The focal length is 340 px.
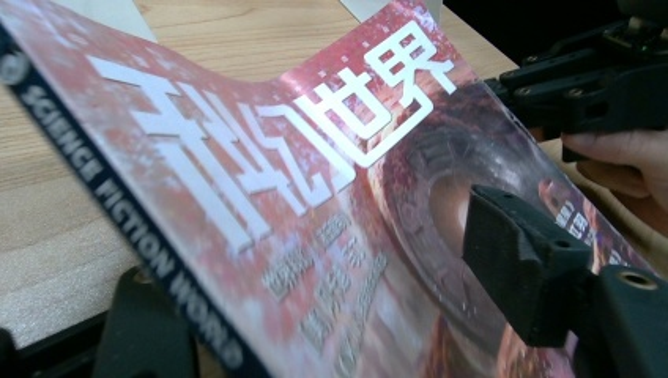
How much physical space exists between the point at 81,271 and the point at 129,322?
0.05 metres

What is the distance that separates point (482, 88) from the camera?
0.17 m

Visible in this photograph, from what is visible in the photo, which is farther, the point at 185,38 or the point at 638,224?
the point at 638,224

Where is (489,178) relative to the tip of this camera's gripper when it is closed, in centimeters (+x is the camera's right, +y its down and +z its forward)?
(5.8, -1.2, 3.4)

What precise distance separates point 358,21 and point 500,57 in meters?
0.18

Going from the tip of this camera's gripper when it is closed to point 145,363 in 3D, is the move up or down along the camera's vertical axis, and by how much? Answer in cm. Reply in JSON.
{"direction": "down", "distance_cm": 1.8}

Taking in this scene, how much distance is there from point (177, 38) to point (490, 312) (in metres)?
0.19

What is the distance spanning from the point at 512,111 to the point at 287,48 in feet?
0.43

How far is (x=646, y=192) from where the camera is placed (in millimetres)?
184

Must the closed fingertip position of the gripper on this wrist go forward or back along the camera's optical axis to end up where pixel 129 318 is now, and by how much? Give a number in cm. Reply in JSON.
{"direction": "back", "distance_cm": 5.7}

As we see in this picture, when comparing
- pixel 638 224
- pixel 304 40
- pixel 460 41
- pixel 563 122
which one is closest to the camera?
pixel 563 122

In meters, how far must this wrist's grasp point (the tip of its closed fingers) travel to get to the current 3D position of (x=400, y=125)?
0.05

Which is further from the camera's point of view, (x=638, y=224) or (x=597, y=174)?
(x=638, y=224)

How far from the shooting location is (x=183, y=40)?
0.17 m

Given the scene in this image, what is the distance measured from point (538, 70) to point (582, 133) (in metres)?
0.04

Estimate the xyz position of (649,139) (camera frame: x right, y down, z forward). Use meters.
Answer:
(0.145, -0.023, 0.156)

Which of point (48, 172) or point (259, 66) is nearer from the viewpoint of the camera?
point (48, 172)

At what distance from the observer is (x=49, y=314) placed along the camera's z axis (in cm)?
8.4

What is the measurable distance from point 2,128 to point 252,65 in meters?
0.11

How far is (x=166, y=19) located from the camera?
0.17m

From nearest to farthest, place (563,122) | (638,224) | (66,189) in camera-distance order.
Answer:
1. (66,189)
2. (563,122)
3. (638,224)

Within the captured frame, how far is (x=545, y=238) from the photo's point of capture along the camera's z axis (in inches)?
2.64

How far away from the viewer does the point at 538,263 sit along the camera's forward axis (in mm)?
66

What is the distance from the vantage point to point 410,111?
145 millimetres

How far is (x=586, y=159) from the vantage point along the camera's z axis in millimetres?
180

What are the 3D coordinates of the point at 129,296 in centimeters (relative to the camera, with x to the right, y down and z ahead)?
(-3.7, 1.9, 6.1)

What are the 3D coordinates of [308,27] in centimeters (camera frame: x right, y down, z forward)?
(-1.8, -11.0, 23.1)
